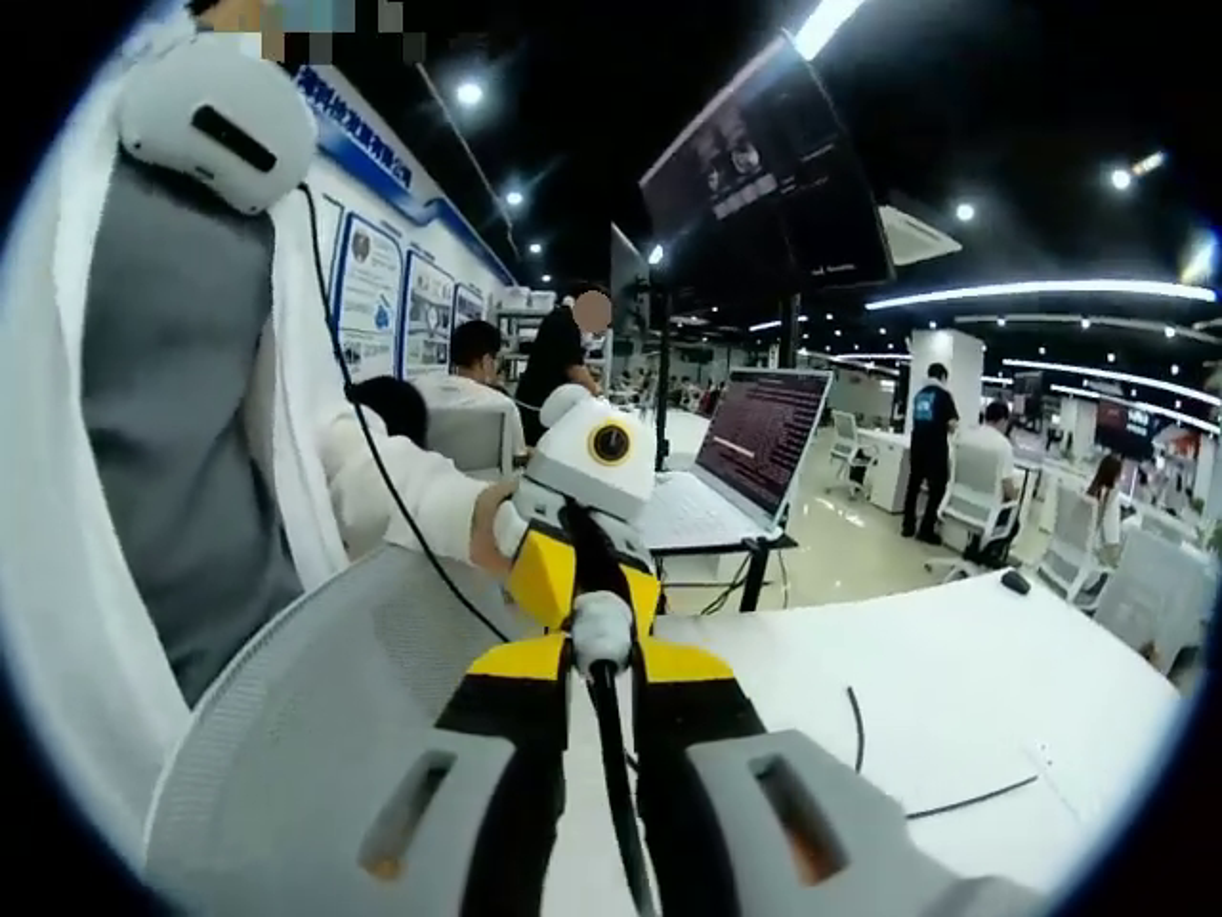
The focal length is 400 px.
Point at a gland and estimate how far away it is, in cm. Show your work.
Location: (598, 625)
Opposite edges: (569, 634), (631, 634)
Span in pixels = 631 - 569 = 62 px
True span ~ 1.9 cm
Depth = focal length * true span / span in pixels = 400 * 1.9 / 62 = 12.3 cm
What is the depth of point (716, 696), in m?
0.074
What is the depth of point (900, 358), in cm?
454.0
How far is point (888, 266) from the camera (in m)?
0.338
